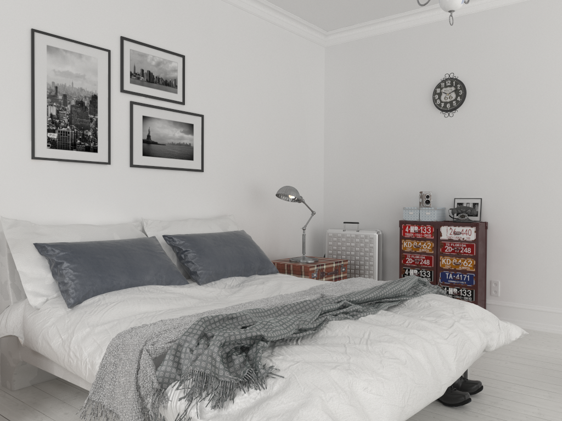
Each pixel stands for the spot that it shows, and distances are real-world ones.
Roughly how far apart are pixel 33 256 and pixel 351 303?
5.84ft

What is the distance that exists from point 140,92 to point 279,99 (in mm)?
1691

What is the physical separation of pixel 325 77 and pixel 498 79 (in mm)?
1904

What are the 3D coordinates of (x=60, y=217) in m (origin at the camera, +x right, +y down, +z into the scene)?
(-1.45, 0.05, 3.19)

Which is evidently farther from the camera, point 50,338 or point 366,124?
point 366,124

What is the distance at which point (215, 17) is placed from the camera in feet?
14.0

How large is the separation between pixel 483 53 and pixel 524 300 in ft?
7.50

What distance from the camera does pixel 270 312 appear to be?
90.5 inches

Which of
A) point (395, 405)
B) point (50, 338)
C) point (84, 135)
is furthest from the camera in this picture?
point (84, 135)

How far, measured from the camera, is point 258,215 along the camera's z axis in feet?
15.6

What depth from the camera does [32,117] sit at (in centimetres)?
303

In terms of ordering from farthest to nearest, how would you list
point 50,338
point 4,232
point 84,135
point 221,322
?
point 84,135, point 4,232, point 50,338, point 221,322

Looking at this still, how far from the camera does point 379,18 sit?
5066 mm

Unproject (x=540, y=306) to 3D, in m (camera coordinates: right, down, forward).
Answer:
(2.26, 0.83, 4.24)

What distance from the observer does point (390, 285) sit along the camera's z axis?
3039 mm

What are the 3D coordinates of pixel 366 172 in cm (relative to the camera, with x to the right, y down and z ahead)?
(93, -41, 529)

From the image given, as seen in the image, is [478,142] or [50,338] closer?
[50,338]

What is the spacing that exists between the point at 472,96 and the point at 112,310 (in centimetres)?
374

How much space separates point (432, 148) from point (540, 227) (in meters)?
1.22

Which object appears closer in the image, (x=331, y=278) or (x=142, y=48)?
(x=142, y=48)

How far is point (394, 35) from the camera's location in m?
5.06

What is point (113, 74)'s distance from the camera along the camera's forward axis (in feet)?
11.4

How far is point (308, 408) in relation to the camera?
151 centimetres
